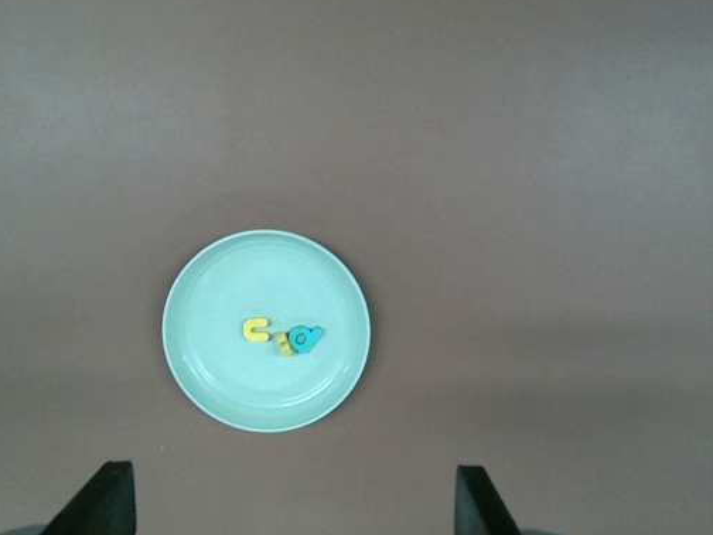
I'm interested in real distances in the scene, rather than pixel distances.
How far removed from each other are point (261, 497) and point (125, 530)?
1.513 feet

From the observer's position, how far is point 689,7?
515 mm

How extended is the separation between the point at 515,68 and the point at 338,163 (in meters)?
0.186

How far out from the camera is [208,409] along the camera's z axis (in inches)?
20.86

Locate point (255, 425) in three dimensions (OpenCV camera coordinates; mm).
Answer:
(-100, 156, 535)

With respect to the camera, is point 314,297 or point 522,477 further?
point 522,477

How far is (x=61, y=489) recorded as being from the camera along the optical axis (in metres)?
0.561

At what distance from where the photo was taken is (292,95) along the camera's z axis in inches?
20.25

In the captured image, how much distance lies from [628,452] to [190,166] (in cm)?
52.8

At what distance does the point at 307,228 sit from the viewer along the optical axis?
531 mm

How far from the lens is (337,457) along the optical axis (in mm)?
562

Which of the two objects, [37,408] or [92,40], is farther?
[37,408]

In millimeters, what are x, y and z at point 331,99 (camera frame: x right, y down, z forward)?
(-24, -157, 516)

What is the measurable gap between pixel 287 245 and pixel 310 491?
260 millimetres

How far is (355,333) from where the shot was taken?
532 mm

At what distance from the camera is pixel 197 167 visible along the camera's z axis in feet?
1.708

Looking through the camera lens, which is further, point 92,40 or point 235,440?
point 235,440

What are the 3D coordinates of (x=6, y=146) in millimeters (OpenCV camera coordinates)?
(-337, -117, 513)

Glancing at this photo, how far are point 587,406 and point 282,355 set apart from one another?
315 millimetres

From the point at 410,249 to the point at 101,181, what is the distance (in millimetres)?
307

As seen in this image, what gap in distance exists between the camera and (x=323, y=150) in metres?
0.522
